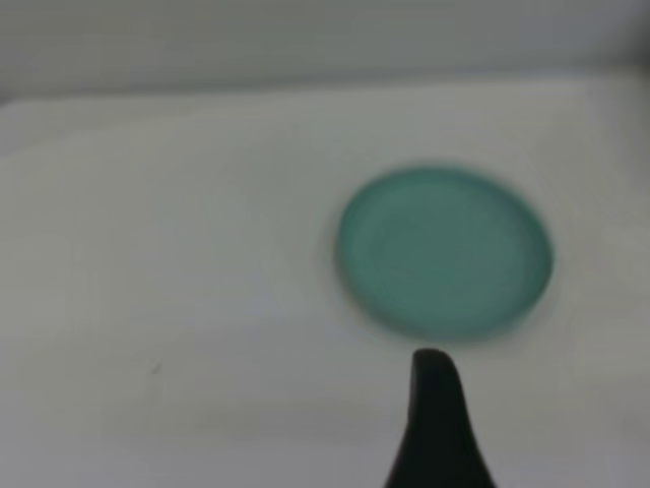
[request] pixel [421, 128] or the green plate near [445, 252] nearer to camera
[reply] The green plate near [445, 252].
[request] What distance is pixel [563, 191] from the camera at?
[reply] 64.9 centimetres.
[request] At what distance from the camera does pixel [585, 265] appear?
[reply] 59.1 centimetres.
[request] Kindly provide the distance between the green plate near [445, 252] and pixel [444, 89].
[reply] 25.0 centimetres.
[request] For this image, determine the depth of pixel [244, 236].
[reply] 59.1 centimetres.
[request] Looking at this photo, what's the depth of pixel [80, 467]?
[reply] 45.2 centimetres.
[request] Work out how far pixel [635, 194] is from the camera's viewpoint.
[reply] 65.2 centimetres.
